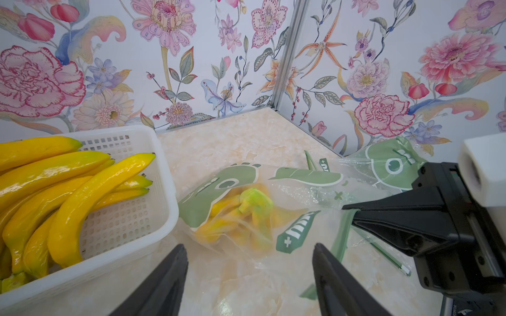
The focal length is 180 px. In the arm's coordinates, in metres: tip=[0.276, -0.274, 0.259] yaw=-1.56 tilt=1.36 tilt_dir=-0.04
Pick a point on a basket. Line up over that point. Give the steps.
Basket: at (123, 231)
Spot straight below the gripper: below the image
Offset right in the image ≈ -0.190 m
Offset up in the image ≈ 0.127 m
Image right, in the arm's axes = (cos(yaw), sin(yaw)) = (cos(-1.56), sin(-1.56)) = (0.011, -1.000)
Image up, in the arm's axes = (-sin(yaw), cos(yaw)) = (1.000, 0.011)
Move = offset right * image right + offset up * image up = -0.190 * (0.011, -1.000) + 0.127 * (1.000, 0.011) = (0.125, 0.191) m
Target = tip + move = (0.276, -0.274) + (0.125, 0.191) = (0.401, -0.083) m
Length of the move = sqrt(0.125^2 + 0.191^2) = 0.228 m
Already lined up (within 0.02 m)? 0.228 >= 0.02, so no
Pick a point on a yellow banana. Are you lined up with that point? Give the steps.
Yellow banana: at (76, 207)
Spot straight below the gripper: below the image
Offset right in the image ≈ -0.222 m
Offset up in the image ≈ 0.108 m
Image right, in the arm's axes = (cos(yaw), sin(yaw)) = (cos(-1.56), sin(-1.56)) = (0.011, -1.000)
Image up, in the arm's axes = (-sin(yaw), cos(yaw)) = (1.000, 0.011)
Move = offset right * image right + offset up * image up = -0.222 * (0.011, -1.000) + 0.108 * (1.000, 0.011) = (0.106, 0.223) m
Target = tip + move = (0.276, -0.274) + (0.106, 0.223) = (0.382, -0.051) m
Length of the move = sqrt(0.106^2 + 0.223^2) = 0.247 m
Lined up (within 0.02 m)? 0.247 >= 0.02, so no
